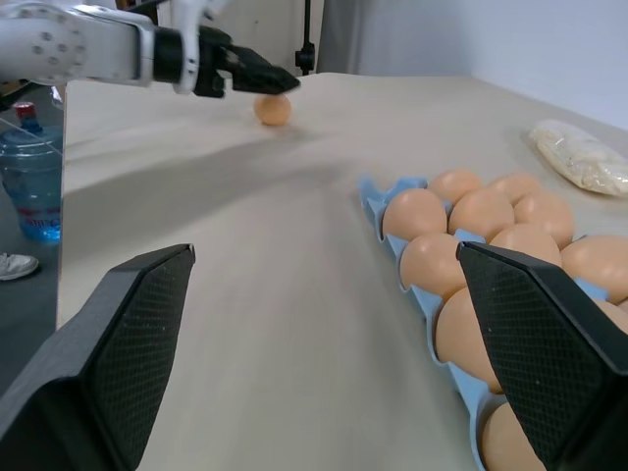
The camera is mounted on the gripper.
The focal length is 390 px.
Input: Find the distance between pixel (74,259) and the camera. Tell me briefly.
Output: Seen from the camera, pixel (74,259) lies at a depth of 262mm.
Input: Pixel (74,259) from pixel (163,78), distance? Tell me briefly.
Output: From pixel (74,259) to pixel (163,78) it is 180mm.
Input: Tell me the distance between pixel (612,213) and pixel (160,337). Tell me briefly.
Output: As the crow flies, pixel (612,213) to pixel (160,337) is 454mm.
Input: Say which is nearer to the lens: pixel (160,337) or pixel (163,78). Tell me briefly.
Output: Checking pixel (160,337) against pixel (163,78), the one with less depth is pixel (160,337).
Input: What's the depth to pixel (228,216)? Tell me briefly.
Output: Pixel (228,216) lies at roughly 320mm from the camera.
Input: How far from the camera would you say pixel (612,213) is? Tell me briefly.
Output: Pixel (612,213) is at a depth of 381mm.
Input: Give me the range from the camera to pixel (376,287). Tell me briefly.
Output: From the viewpoint of this photo, pixel (376,287) is 262mm away.
